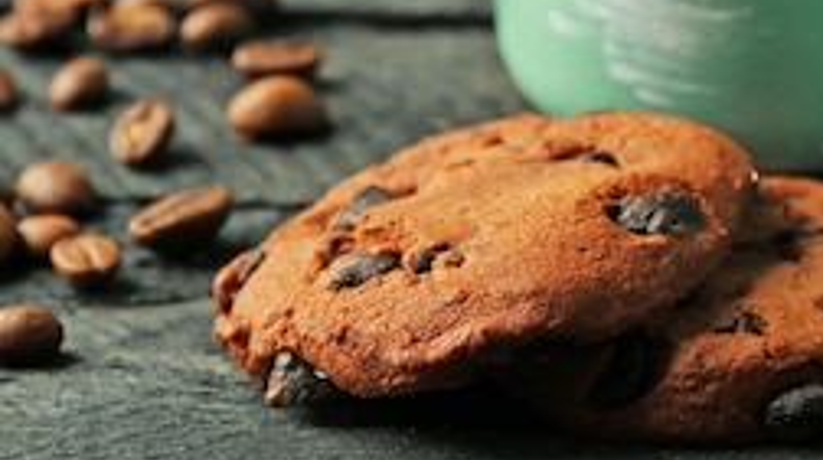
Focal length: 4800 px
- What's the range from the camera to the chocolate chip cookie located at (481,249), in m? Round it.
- 0.60 m
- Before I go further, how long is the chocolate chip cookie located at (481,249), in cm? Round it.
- 7 cm
